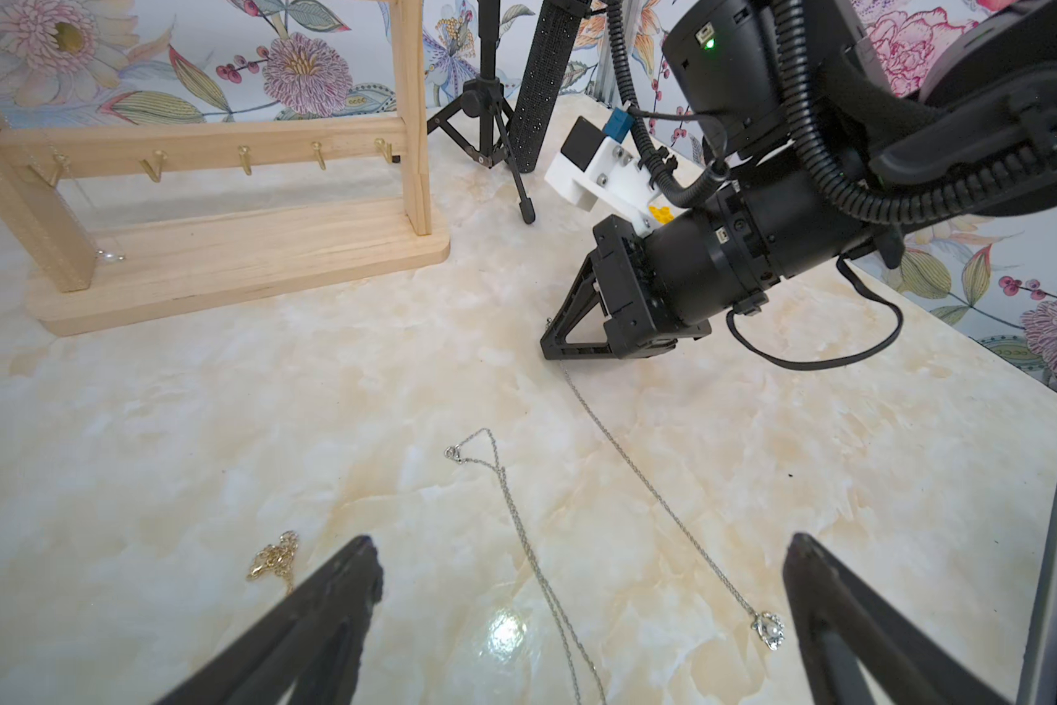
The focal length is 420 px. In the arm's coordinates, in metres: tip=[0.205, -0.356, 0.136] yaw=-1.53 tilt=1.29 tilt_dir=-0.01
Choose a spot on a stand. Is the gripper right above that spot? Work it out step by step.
Stand: at (221, 156)
Spot straight below the gripper: (527, 673)
Error right in the picture ~ -0.218 m
Error up in the picture ~ 0.216 m
Picture right, in the arm's axes = (cos(yaw), sin(yaw)) = (cos(-1.53), sin(-1.53)) = (0.041, -0.999)
Picture up, in the arm's axes = (-sin(yaw), cos(yaw)) = (0.999, 0.041)
Move = error right * picture right + error up * picture up = -0.218 * (0.041, -0.999) + 0.216 * (0.999, 0.041) = (0.207, 0.227) m
Goal = tip + move = (0.205, -0.356) + (0.207, 0.227) = (0.412, -0.129) m
Length of the move = sqrt(0.207**2 + 0.227**2) = 0.307 m
Lined up (within 0.02 m)? 0.307 >= 0.02, so no
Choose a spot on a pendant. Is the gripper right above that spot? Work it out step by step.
Pendant: at (766, 628)
Spot straight below the gripper: (527, 673)
Error right in the picture ~ 0.119 m
Error up in the picture ~ 0.020 m
Picture right, in the arm's axes = (cos(yaw), sin(yaw)) = (cos(-1.53), sin(-1.53)) = (0.041, -0.999)
Picture up, in the arm's axes = (-sin(yaw), cos(yaw)) = (0.999, 0.041)
Move = error right * picture right + error up * picture up = 0.119 * (0.041, -0.999) + 0.020 * (0.999, 0.041) = (0.025, -0.118) m
Goal = tip + move = (0.205, -0.356) + (0.025, -0.118) = (0.230, -0.474) m
Length of the move = sqrt(0.025**2 + (-0.118)**2) = 0.121 m
Lined up (within 0.02 m)? 0.121 >= 0.02, so no
